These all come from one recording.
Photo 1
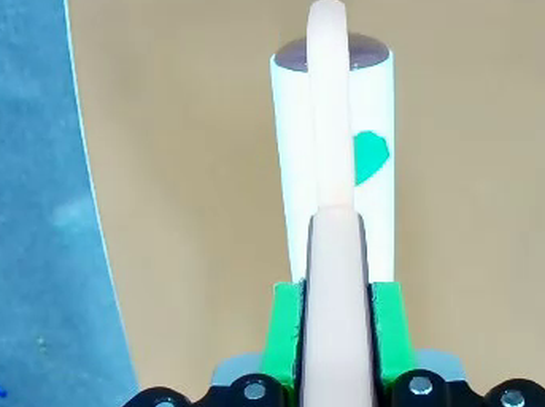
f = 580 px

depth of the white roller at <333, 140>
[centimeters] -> 14.8 centimeters
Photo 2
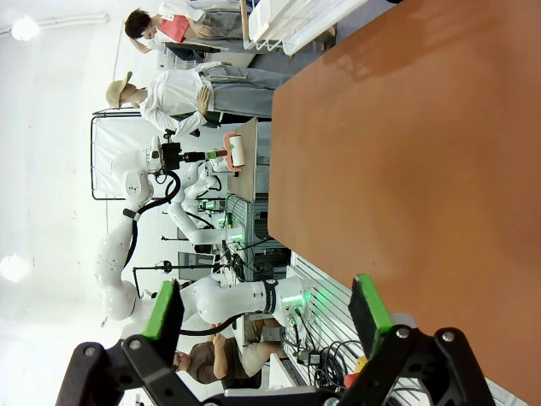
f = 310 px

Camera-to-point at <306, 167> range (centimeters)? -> 93.9 centimeters
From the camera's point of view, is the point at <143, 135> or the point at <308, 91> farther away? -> The point at <143, 135>
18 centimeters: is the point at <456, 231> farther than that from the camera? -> Yep
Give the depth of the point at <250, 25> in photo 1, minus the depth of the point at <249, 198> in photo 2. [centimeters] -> -199.3 centimeters
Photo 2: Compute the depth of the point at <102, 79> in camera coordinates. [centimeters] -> 294.8 centimeters
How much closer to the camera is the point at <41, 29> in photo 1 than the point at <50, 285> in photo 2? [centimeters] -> 181.3 centimeters
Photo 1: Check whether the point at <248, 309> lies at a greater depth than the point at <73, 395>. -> Nope
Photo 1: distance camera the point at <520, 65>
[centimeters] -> 35.9 centimeters
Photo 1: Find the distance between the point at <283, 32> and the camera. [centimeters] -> 36.2 centimeters
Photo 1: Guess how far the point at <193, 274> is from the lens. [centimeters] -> 42.3 centimeters
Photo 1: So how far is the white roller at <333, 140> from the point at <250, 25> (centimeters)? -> 23.9 centimeters
